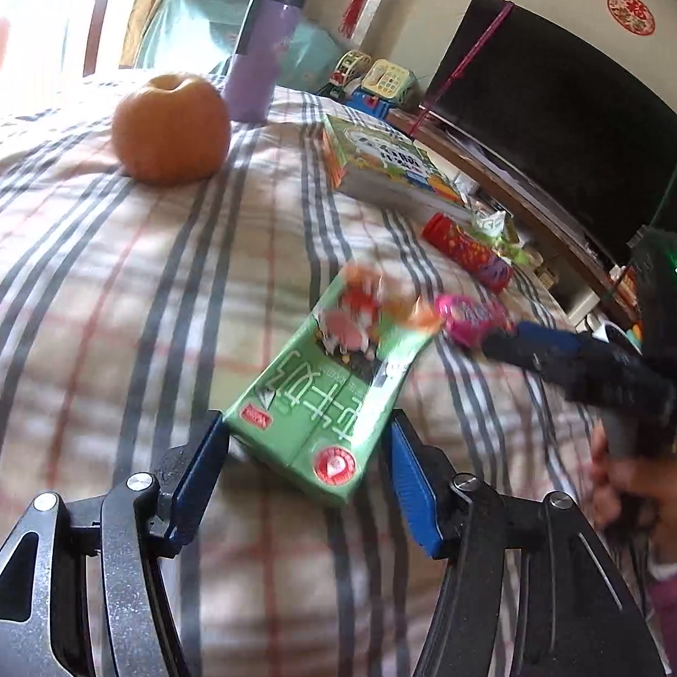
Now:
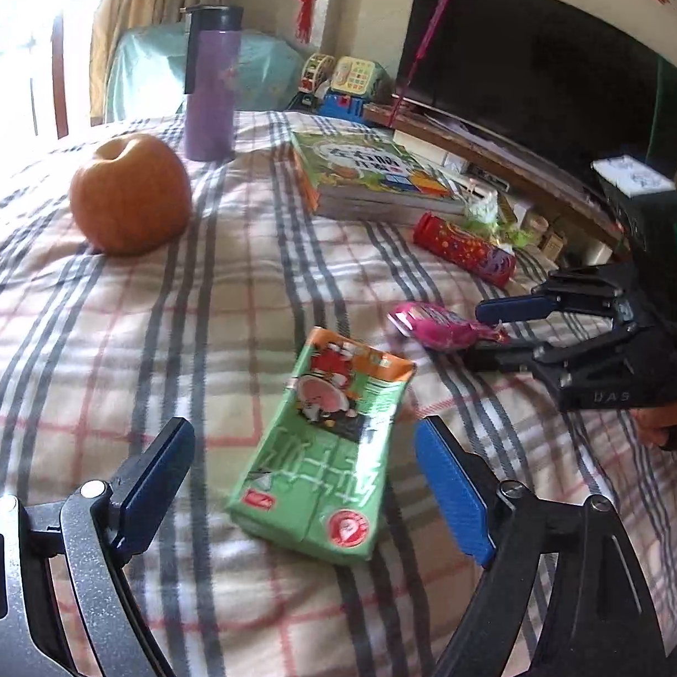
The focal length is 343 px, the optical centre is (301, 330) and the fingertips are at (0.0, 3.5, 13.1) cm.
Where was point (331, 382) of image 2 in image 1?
[356, 321]
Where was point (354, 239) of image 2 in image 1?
[370, 220]
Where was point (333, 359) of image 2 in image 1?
[363, 299]
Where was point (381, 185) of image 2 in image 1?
[402, 178]
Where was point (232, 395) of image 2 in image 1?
[246, 324]
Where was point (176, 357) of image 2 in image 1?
[196, 280]
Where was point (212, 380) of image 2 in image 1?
[229, 307]
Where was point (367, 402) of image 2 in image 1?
[386, 347]
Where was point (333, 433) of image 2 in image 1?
[346, 369]
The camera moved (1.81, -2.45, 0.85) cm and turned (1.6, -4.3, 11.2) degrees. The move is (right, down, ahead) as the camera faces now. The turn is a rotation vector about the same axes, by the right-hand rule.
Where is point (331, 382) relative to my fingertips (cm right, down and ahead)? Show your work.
Same point in image 1: (356, 321)
Lens distortion: small
With the camera's turn undone = (356, 321) rotated by (-1.6, 4.3, -11.2) degrees = (381, 317)
Shift in y = 317 - 382 = -65 px
Pixels from centre = 317 - 330 = -13 px
Depth = (focal length * move down - pixels from centre * move ahead) / shift = (343 * (-2.45) - (-13) * 0.85) / (-65) = (-840.35 - (-11.05)) / (-65) = -829.3 / (-65) = 12.8 cm
Right of the camera = (x - centre x) * depth / focal length = (331 - 301) * 12.8 / 343 = 1.1 cm
Down from the camera = (y - centre y) * depth / focal length = (382 - 330) * 12.8 / 343 = 1.9 cm
From the fingertips = (right, down, depth) - fingertips = (1.1, 1.9, 12.8) - (0.0, 3.5, 13.1) = (1.1, -1.6, -0.3) cm
If I closed now, would that point be between the fingertips? maybe
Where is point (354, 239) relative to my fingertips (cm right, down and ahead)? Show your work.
Same point in image 1: (370, 220)
Lens distortion: too large to triangulate
Depth ≈ 26.8 cm
Right of the camera ≈ 4.3 cm
Down from the camera ≈ -7.3 cm
From the fingertips = (right, down, depth) - fingertips = (4.3, -7.3, 26.8) - (0.0, 3.5, 13.1) = (4.3, -10.8, 13.7) cm
If I closed now, would that point be between the fingertips? no
